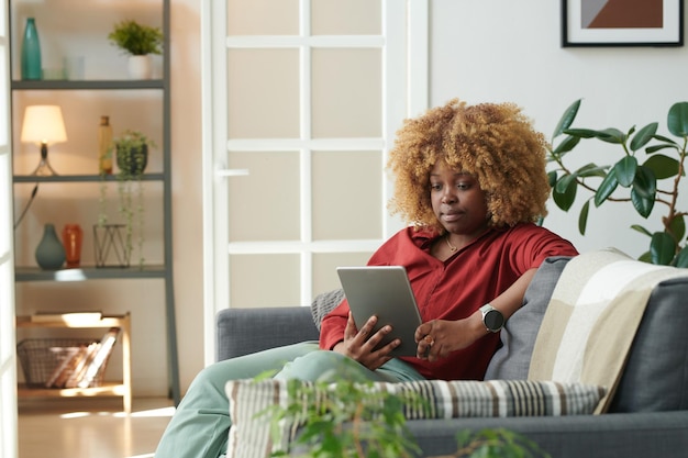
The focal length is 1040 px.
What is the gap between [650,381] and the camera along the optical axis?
1731 mm

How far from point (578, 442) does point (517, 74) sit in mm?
2804

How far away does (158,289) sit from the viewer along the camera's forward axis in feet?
16.6

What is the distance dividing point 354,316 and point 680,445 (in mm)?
925

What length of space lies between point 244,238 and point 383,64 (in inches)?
35.6

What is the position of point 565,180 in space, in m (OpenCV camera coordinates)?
(0.75, -0.16, 3.51)

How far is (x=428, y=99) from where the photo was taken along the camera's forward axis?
417 cm

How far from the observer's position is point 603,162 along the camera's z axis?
13.7 ft

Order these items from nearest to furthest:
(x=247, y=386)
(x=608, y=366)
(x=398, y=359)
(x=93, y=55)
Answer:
(x=247, y=386) < (x=608, y=366) < (x=398, y=359) < (x=93, y=55)

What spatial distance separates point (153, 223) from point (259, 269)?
1.01 m

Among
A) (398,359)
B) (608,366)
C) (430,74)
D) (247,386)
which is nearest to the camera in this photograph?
(247,386)

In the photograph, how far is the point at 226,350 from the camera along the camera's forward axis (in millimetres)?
2877

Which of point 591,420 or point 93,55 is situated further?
point 93,55

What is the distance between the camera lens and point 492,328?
7.55 ft

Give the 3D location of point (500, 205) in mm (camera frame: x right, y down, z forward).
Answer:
(381, -56, 2525)

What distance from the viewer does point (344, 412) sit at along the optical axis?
1154mm

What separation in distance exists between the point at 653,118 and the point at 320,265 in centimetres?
147

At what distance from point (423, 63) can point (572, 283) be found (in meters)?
2.24

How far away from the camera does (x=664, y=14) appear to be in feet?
13.6

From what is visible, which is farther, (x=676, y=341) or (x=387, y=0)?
(x=387, y=0)

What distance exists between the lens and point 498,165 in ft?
8.38

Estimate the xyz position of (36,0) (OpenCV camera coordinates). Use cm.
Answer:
(-144, -108, 489)

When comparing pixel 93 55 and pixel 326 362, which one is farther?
pixel 93 55
